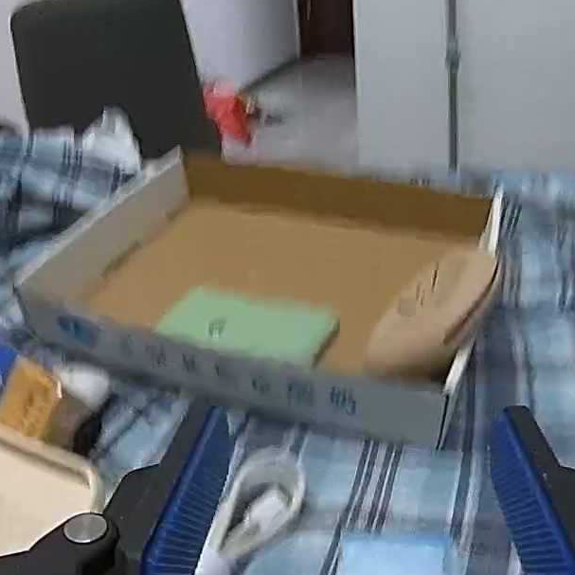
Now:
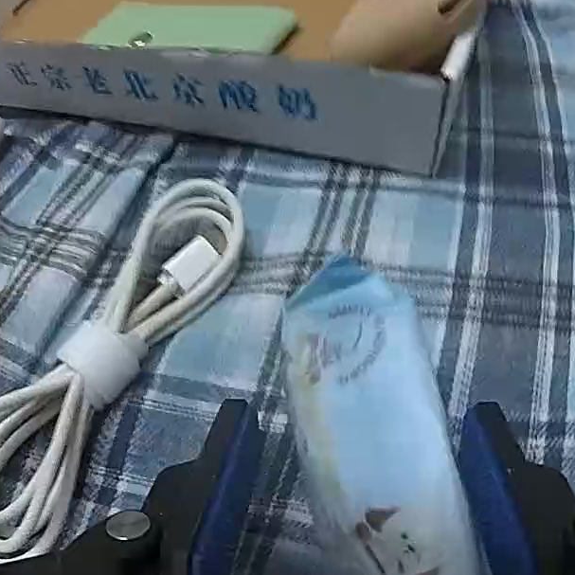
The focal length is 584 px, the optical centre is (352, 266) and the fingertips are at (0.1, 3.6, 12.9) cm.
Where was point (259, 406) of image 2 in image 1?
out of view
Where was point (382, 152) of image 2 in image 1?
[402, 432]
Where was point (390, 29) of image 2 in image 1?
[409, 348]
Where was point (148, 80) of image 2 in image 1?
[233, 371]
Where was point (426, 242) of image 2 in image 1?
[432, 499]
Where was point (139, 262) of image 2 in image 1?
[232, 509]
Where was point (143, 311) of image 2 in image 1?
[234, 539]
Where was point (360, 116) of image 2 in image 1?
[387, 412]
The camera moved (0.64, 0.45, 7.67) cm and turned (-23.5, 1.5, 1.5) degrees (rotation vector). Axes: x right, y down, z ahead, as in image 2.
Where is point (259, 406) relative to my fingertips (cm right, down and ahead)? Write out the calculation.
In image 1: out of view, so can't triangulate
Depth ≈ 13.9 cm
Right of the camera = (x − centre x) × depth / focal length = (259 − 352) × 13.9 / 584 = -2.2 cm
Down from the camera = (y − centre y) × depth / focal length = (406 − 266) × 13.9 / 584 = 3.3 cm
From the fingertips = (right, down, depth) − fingertips = (-2.2, 3.3, 13.9) − (0.1, 3.6, 12.9) = (-2.3, -0.3, 1.0) cm
Between the fingers? maybe
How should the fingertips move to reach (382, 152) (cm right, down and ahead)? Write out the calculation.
In image 1: (402, 432)
Lens distortion: too large to triangulate
Depth ≈ 17.7 cm
Right of the camera = (x − centre x) × depth / focal length = (382 − 352) × 17.7 / 584 = 0.9 cm
Down from the camera = (y − centre y) × depth / focal length = (152 − 266) × 17.7 / 584 = -3.5 cm
From the fingertips = (right, down, depth) − fingertips = (0.9, -3.5, 17.7) − (0.1, 3.6, 12.9) = (0.8, -7.1, 4.8) cm
Between the fingers? no
